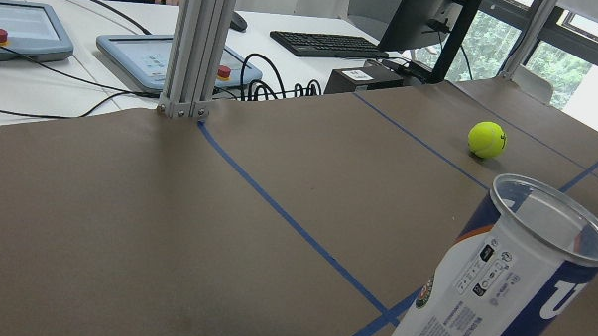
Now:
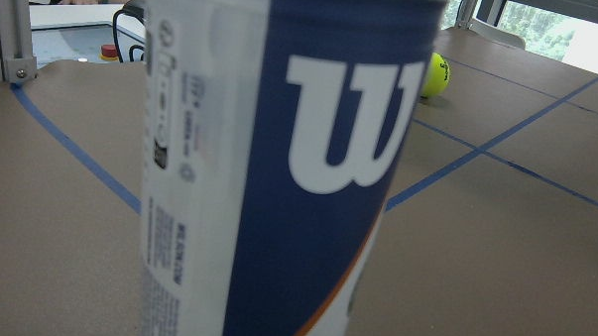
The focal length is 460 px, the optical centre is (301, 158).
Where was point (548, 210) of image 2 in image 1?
hidden
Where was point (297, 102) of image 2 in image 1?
[554, 292]
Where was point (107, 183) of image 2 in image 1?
[287, 220]
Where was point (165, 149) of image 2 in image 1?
[484, 290]
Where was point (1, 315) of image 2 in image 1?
[265, 312]
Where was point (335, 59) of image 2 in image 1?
[572, 282]
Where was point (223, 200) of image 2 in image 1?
[507, 315]
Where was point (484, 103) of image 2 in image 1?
[526, 168]
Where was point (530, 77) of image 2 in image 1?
[561, 142]
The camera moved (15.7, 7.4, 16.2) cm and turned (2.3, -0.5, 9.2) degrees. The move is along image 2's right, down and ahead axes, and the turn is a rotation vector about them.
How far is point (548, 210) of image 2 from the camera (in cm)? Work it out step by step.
Same point in image 1: hidden, so can't triangulate
Depth ≈ 46.7 cm
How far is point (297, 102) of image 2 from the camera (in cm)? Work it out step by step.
Same point in image 1: (554, 292)
Lens distortion: small
Without the rotation = (554, 292) rotated by (-2.3, 0.5, -9.2) degrees = (582, 269)
Disparity in x = 582 - 297 = 285 px
Pixels from centre = 582 - 301 = 281 px
Depth = (focal length * move right - pixels from centre * move ahead) / disparity = (460 * 15.7 - 281 * 16.2) / 285 = (7222 - 4552.2) / 285 = 2669.8 / 285 = 9.4 cm
